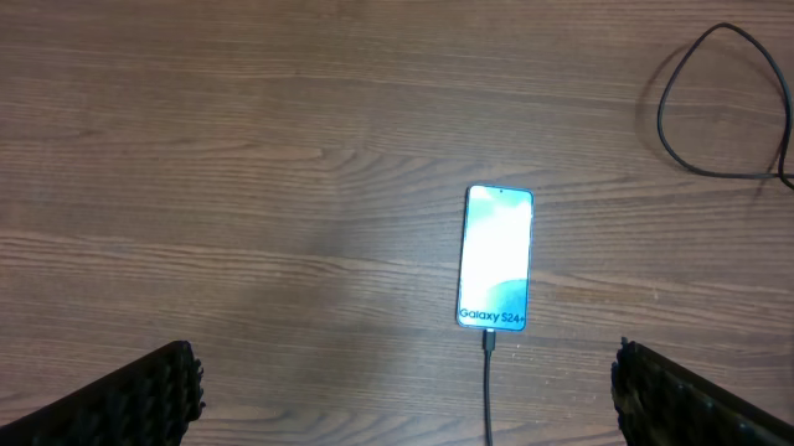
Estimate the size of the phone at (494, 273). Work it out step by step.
Real size ≈ 15.5 cm
Endpoints: (491, 327), (501, 187)
Size in the image = √((501 − 491)² + (327 − 187)²) = 140 px
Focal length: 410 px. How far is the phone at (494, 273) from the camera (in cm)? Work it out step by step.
Depth = focal length × real size ÷ size in the image = 410 × 15.5 ÷ 140 = 45.4 cm
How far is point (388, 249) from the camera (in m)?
0.448
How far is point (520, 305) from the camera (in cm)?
43.7
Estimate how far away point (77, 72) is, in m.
0.464
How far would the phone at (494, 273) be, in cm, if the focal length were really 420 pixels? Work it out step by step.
Depth = focal length × real size ÷ size in the image = 420 × 15.5 ÷ 140 = 46.5 cm
